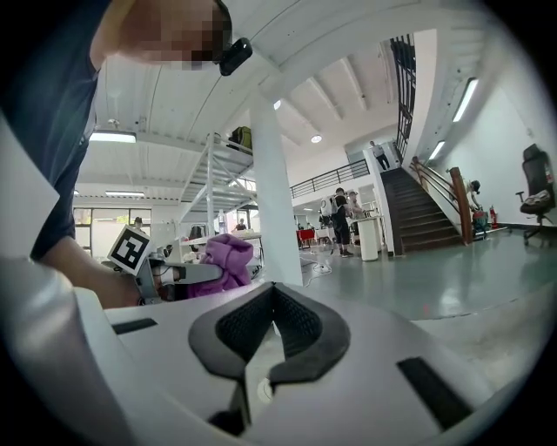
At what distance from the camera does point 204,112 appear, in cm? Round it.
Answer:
Point 204,112 sits about 152 cm away.
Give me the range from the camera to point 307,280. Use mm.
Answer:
1689 mm, roughly.
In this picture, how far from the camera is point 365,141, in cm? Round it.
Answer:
That's 535 cm.
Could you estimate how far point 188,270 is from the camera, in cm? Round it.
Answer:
Roughly 18 cm.
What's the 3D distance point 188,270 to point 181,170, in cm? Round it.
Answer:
My estimate is 384 cm.
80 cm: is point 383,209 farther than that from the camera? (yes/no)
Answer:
yes
